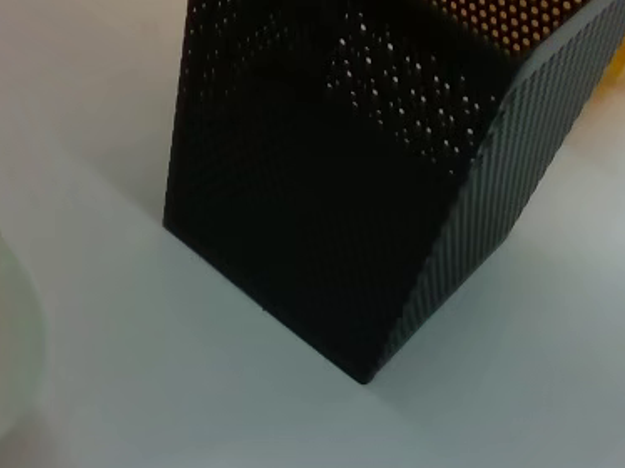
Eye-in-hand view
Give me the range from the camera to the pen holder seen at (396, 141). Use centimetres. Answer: Roughly 20.3 centimetres
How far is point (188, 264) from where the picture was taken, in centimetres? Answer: Roughly 27.0 centimetres
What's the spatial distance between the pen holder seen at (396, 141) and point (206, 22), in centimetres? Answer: Roughly 5.0 centimetres
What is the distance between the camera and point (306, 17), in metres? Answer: Roughly 0.200 metres
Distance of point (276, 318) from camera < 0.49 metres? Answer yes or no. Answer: Yes
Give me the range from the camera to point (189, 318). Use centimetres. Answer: Roughly 26.0 centimetres
